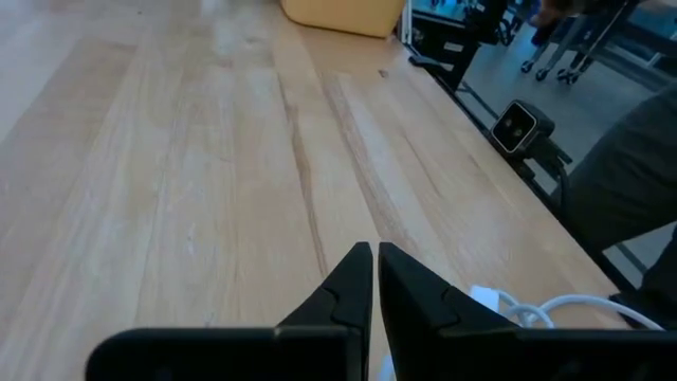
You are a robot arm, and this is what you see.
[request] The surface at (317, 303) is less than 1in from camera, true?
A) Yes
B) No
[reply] B
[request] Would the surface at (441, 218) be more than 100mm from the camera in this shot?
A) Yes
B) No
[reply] A
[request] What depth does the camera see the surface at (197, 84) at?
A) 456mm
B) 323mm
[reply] B
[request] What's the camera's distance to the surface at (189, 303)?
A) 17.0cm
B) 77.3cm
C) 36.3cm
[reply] A
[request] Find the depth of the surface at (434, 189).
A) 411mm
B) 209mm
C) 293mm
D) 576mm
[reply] C
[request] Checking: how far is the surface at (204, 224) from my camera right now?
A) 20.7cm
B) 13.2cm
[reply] A
